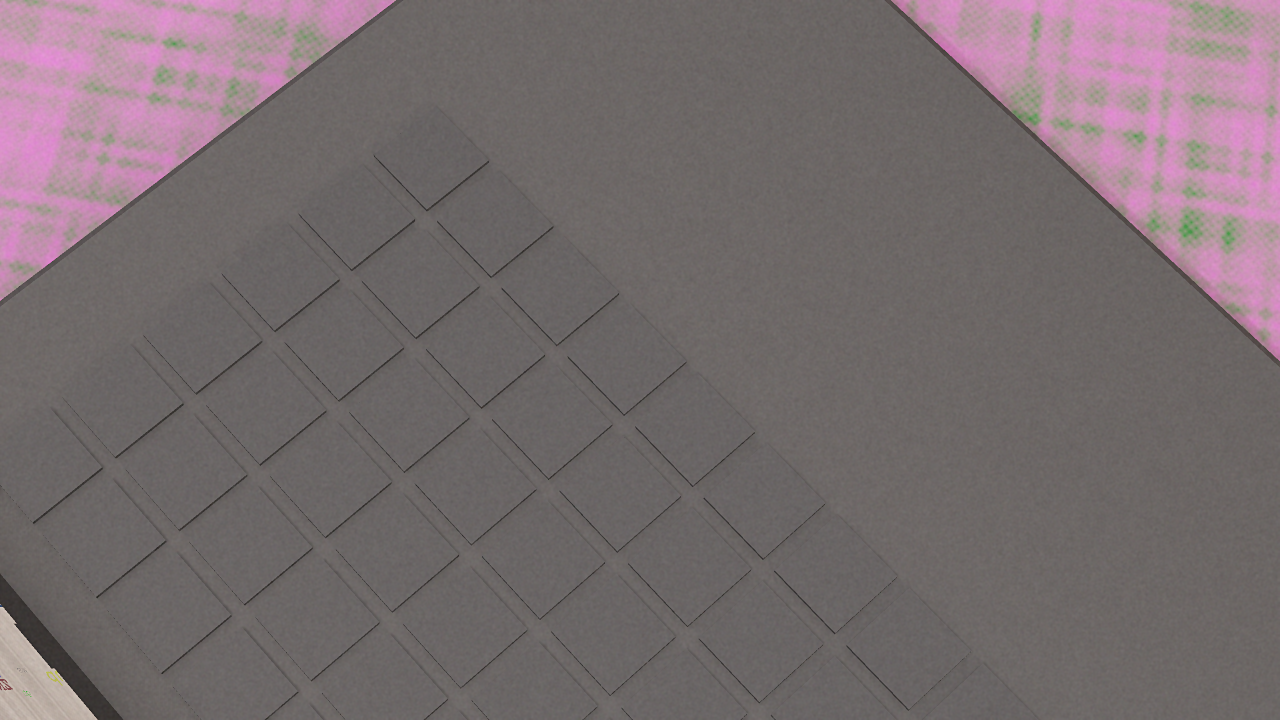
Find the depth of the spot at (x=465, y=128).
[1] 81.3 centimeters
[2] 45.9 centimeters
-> 2
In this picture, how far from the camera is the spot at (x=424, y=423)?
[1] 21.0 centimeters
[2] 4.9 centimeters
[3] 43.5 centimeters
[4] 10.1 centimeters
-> 3
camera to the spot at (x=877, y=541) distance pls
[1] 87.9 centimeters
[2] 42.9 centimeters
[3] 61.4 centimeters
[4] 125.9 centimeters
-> 2
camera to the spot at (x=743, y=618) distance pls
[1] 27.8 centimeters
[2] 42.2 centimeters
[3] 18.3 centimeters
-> 2
